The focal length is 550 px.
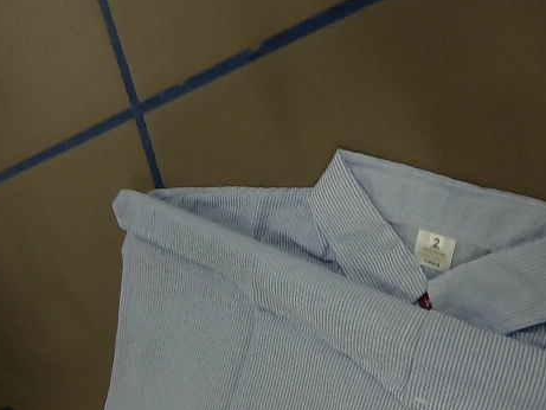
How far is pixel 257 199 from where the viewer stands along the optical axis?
414 mm

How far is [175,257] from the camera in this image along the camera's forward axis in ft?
1.499

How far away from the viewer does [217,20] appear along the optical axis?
1.374ft

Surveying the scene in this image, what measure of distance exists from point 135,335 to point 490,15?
0.382m

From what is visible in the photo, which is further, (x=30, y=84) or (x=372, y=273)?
(x=30, y=84)

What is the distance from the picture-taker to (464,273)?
1.104ft

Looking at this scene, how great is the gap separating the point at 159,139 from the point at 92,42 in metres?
0.109

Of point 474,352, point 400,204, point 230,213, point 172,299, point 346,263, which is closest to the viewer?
point 474,352

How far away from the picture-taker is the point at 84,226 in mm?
533

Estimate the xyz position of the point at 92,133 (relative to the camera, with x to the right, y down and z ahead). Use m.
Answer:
(-0.162, -0.065, 0.510)

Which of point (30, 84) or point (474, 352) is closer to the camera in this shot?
point (474, 352)

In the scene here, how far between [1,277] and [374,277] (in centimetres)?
44.1

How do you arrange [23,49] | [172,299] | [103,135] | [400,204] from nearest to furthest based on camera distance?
[400,204], [172,299], [103,135], [23,49]

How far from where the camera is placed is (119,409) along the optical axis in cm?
51.6

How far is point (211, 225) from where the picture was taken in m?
0.424

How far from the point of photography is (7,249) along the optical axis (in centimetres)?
60.2

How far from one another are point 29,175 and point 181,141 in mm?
205

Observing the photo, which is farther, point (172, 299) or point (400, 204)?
point (172, 299)

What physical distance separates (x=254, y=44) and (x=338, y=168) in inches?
4.45

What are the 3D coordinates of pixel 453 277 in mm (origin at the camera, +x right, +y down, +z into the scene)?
(115, 46, 342)

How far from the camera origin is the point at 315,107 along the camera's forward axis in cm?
38.5

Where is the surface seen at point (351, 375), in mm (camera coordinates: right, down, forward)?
(57, 124, 393)

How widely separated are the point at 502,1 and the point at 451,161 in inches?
3.80
